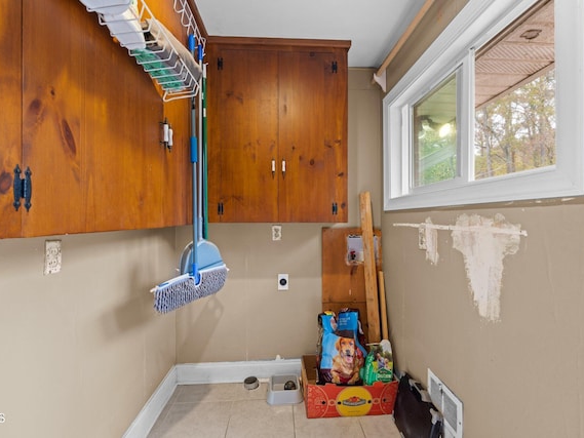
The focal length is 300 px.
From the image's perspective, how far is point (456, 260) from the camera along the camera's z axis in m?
1.22

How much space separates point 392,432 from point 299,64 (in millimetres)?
2139

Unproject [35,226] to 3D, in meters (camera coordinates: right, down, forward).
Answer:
(-0.53, 0.01, 0.63)

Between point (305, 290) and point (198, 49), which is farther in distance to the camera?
point (305, 290)

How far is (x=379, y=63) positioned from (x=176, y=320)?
7.60ft

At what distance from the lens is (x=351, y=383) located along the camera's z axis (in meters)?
1.71

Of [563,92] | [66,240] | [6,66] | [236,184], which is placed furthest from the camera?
[236,184]

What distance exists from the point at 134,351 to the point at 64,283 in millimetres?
631

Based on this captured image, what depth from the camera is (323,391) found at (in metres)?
1.66

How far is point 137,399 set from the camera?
1.53 m

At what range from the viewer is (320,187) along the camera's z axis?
6.03 ft

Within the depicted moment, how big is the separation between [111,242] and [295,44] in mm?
1491

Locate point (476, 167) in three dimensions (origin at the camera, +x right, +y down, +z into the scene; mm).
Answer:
(788, -219, 1243)

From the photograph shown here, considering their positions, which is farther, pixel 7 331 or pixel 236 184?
pixel 236 184

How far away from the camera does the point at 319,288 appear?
214cm

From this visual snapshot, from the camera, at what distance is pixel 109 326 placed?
1310 millimetres

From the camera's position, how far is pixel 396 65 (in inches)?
73.0

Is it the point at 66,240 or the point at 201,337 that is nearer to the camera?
the point at 66,240

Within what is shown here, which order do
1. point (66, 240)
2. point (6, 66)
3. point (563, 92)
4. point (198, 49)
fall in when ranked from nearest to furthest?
1. point (6, 66)
2. point (563, 92)
3. point (66, 240)
4. point (198, 49)

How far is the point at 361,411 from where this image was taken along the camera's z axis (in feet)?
5.46

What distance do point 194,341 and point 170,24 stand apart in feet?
6.19

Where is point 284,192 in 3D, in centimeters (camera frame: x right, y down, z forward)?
(-4, -16, 182)

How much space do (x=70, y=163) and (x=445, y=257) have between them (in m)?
1.38
